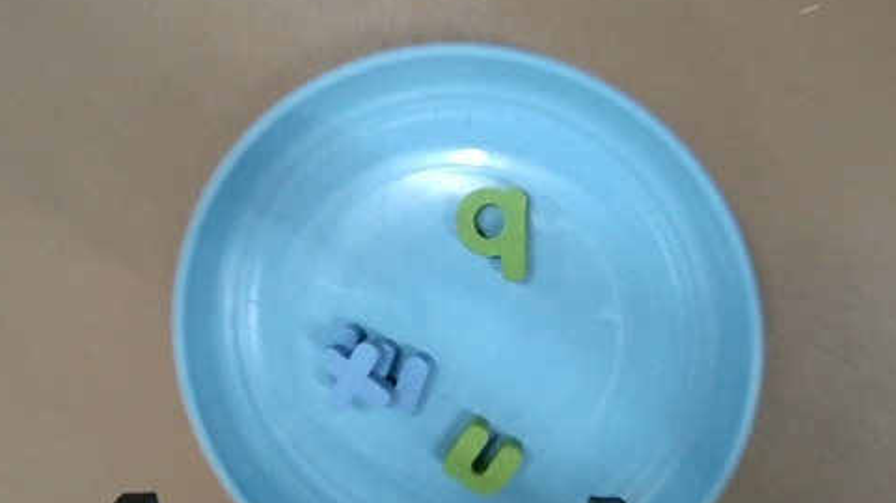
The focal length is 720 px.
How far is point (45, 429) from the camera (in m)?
0.308
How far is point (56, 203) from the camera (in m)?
0.291
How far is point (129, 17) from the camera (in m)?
0.274
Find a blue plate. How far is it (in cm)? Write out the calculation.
Location: (617, 362)
Opposite edges: (174, 333), (760, 333)
Span in pixels = 760 - 174 = 586 px
True span ≈ 19.8 cm
Depth = focal length * true span / span in pixels = 720 * 19.8 / 586 = 24.3 cm
